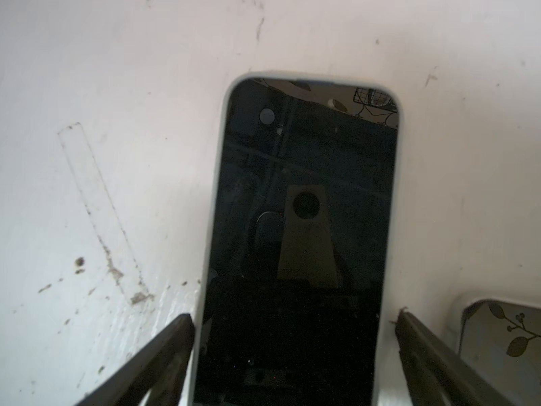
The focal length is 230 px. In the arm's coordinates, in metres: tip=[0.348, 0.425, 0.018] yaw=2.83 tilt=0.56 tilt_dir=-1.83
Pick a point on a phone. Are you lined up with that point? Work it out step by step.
Phone: at (285, 345)
Where the gripper would land: (292, 327)
Error right in the image ≈ -0.003 m
Error up in the image ≈ -0.005 m
Image right, in the arm's axes = (cos(yaw), sin(yaw)) = (cos(2.83), sin(2.83)) = (-0.952, 0.307)
Image up, in the arm's axes = (-sin(yaw), cos(yaw)) = (-0.307, -0.952)
Move = error right × image right + error up × image up = -0.003 × (-0.952, 0.307) + (-0.005) × (-0.307, -0.952) = (0.004, 0.004) m
New position = tip + move = (0.348, 0.425) + (0.004, 0.004) = (0.352, 0.429) m
Length of the move = √(0.004² + 0.004²) = 0.006 m
Lined up (within 0.02 m)? 0.006 < 0.02, so yes
